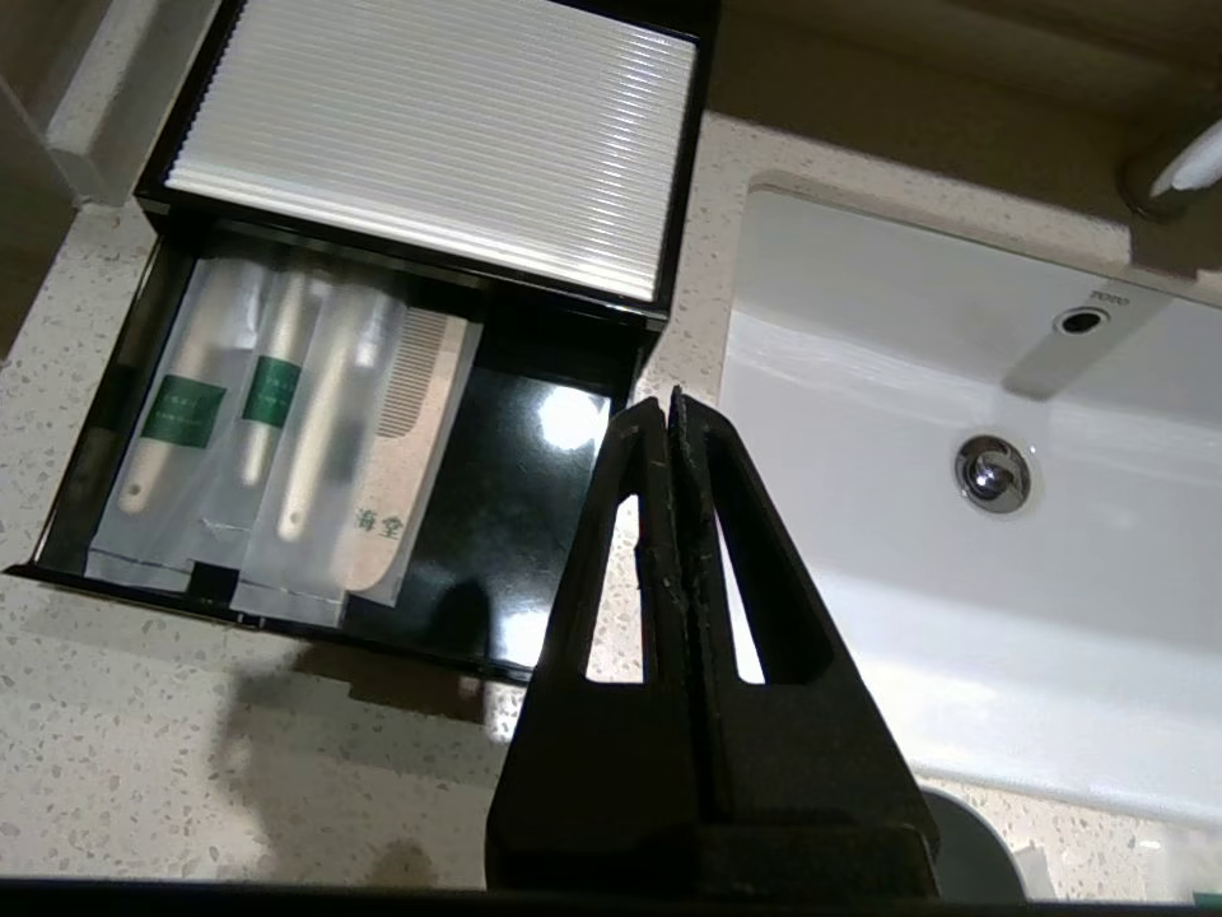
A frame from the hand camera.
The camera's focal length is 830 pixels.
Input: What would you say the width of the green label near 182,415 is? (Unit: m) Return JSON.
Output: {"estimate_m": 0.026}
